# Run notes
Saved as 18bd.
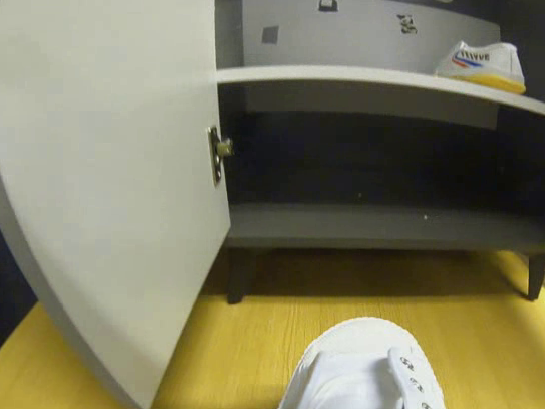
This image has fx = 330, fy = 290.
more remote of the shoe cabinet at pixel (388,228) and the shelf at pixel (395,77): The shoe cabinet.
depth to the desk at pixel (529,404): 21.0 cm.
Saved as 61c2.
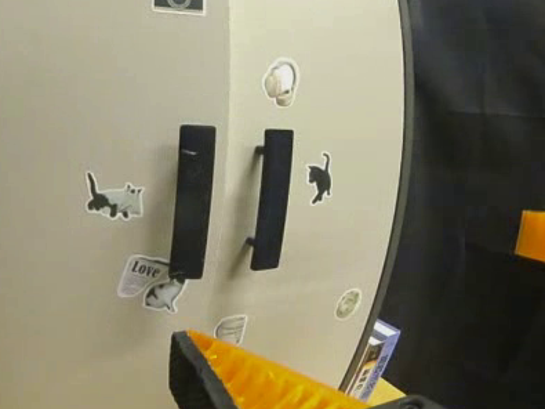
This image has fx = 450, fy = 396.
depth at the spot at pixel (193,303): 43.2 cm.
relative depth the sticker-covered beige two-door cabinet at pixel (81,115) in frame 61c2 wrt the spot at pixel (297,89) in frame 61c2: -10.6 cm.
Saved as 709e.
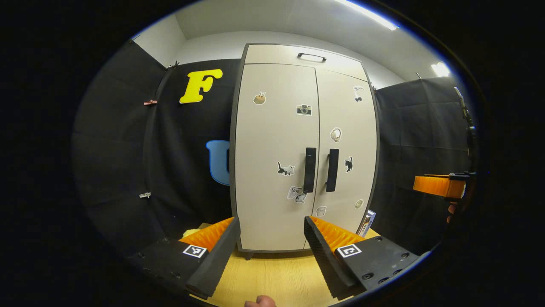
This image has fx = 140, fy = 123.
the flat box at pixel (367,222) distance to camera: 48.8 cm.
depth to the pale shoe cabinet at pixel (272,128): 38.5 cm.
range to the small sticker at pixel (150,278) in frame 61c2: 40.4 cm.
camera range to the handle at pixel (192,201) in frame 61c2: 38.7 cm.
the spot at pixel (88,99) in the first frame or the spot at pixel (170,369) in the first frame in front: The spot at pixel (88,99) in the first frame.
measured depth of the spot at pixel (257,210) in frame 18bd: 42.6 cm.
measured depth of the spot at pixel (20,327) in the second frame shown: 36.0 cm.
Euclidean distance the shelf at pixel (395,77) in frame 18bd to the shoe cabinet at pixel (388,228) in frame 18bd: 19.7 cm.
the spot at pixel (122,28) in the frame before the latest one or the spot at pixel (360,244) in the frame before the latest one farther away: The spot at pixel (360,244) in the frame before the latest one.
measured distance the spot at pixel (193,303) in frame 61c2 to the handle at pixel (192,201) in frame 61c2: 12.4 cm.
